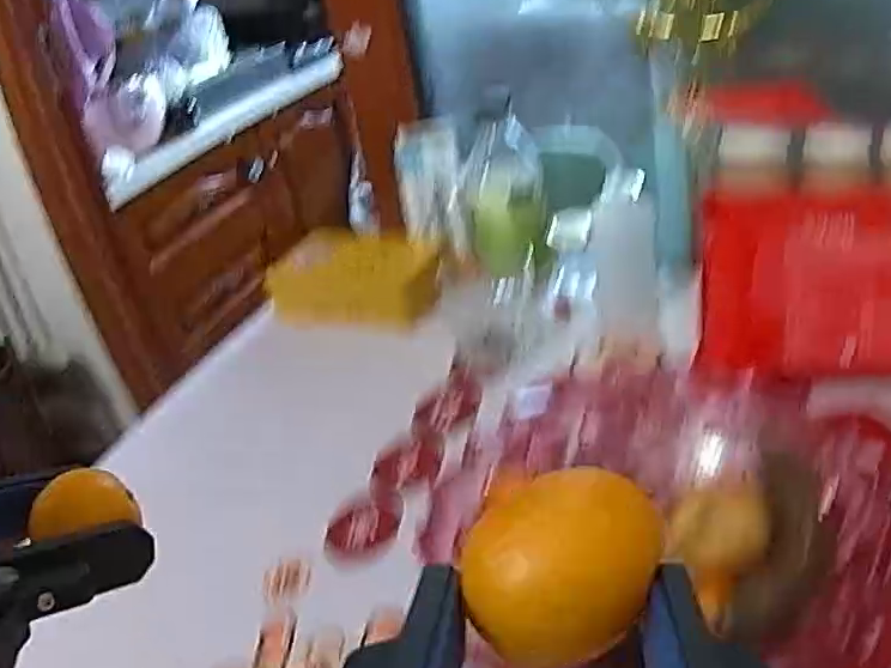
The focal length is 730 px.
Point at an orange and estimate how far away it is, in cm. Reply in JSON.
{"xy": [559, 566], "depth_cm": 11.2}
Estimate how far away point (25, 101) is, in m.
0.974
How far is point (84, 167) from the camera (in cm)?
110.9
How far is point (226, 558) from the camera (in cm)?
50.0
